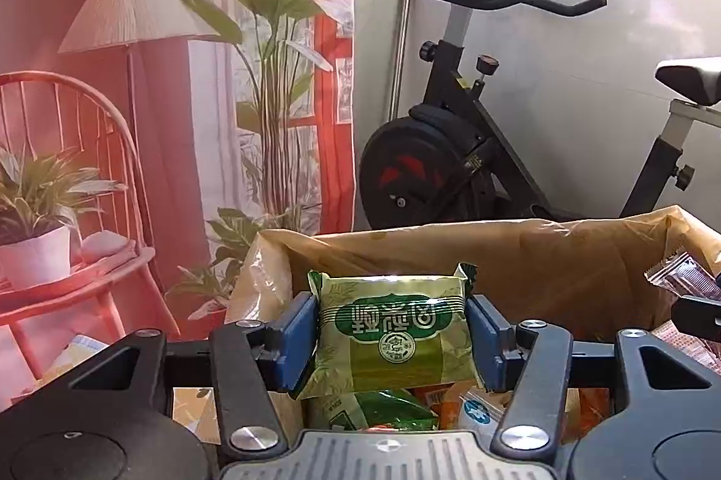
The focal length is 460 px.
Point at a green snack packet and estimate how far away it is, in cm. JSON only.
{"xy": [389, 332], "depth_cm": 13.2}
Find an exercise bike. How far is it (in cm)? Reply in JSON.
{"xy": [443, 163], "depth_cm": 116.6}
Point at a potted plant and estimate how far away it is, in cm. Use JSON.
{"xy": [23, 213], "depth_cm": 52.7}
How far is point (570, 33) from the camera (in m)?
1.123
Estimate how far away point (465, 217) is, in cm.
118.5
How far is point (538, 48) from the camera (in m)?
1.206
